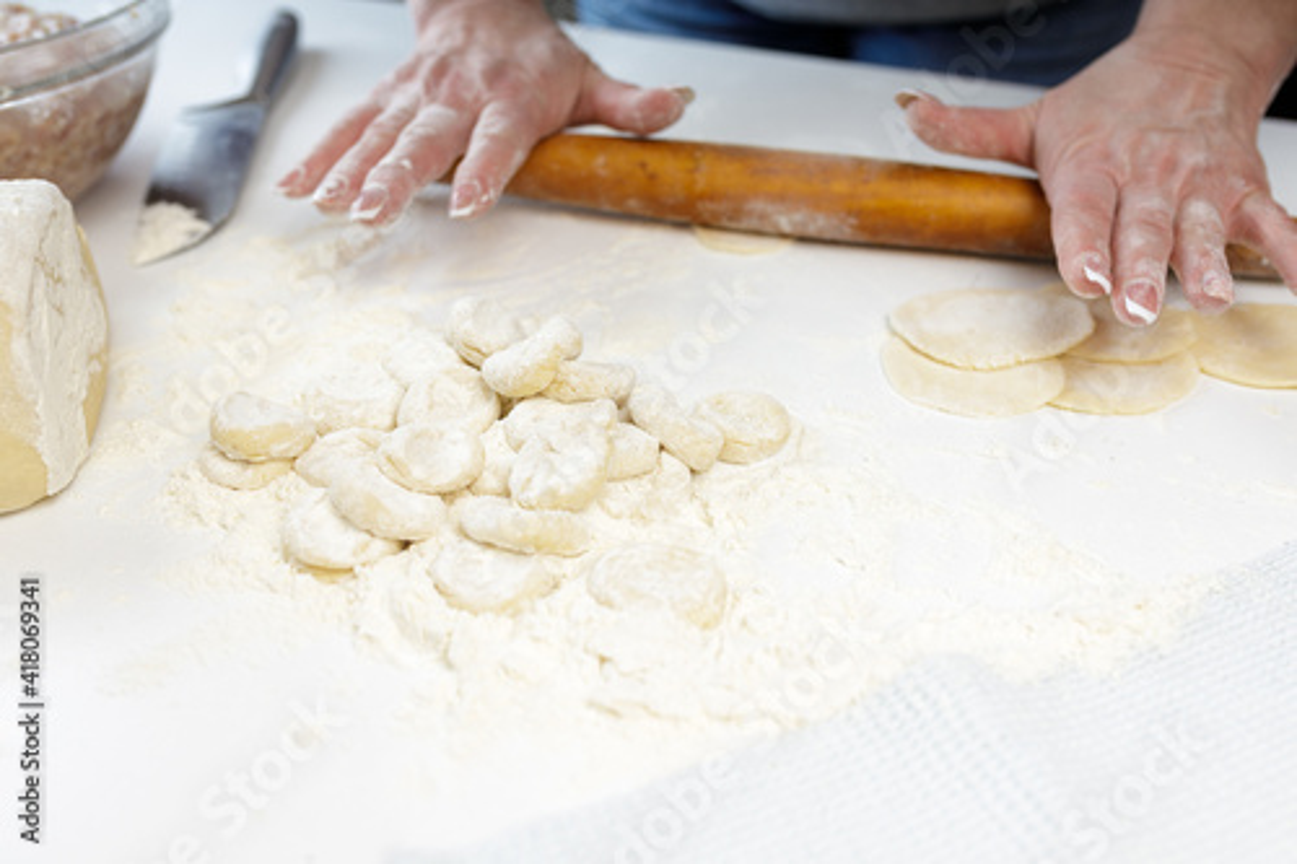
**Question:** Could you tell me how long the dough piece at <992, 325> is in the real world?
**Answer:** approximately 3.4 inches

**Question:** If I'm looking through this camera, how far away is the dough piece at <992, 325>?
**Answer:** approximately 29.1 inches

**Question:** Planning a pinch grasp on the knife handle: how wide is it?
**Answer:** approximately 0.8 inches

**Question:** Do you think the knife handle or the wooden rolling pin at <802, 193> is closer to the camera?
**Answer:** the wooden rolling pin

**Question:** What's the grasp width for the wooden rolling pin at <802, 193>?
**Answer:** approximately 1.4 inches

